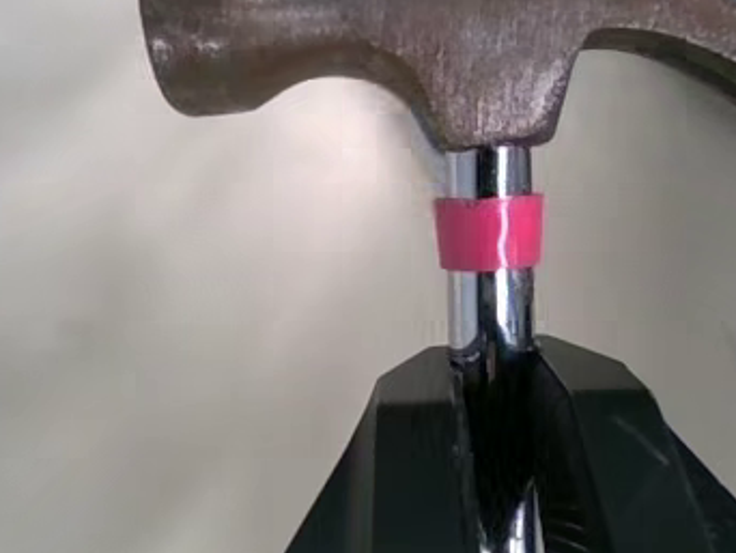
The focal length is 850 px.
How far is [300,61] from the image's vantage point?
88mm

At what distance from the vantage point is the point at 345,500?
7.4cm

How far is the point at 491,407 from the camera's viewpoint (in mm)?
93

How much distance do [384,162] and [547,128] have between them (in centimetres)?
10.0

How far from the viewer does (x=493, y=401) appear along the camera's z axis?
0.093m

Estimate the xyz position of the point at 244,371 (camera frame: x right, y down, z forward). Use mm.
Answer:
(-26, 20, 181)

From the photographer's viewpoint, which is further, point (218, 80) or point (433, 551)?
point (218, 80)

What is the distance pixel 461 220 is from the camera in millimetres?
93

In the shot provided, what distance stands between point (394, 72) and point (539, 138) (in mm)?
17

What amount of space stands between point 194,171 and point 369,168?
0.039m

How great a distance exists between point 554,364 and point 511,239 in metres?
0.014

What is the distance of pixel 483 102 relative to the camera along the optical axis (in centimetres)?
8.8

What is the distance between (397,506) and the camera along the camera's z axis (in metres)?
0.067

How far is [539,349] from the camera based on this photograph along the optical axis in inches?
3.75

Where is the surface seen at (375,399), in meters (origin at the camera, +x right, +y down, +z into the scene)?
(0.001, 0.012, 0.084)

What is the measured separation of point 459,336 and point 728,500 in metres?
0.036

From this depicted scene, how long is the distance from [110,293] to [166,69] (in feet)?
0.355

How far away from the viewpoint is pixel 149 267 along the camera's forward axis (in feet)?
0.615

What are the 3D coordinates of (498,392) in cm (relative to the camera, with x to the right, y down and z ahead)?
(1.5, 1.3, 9.3)
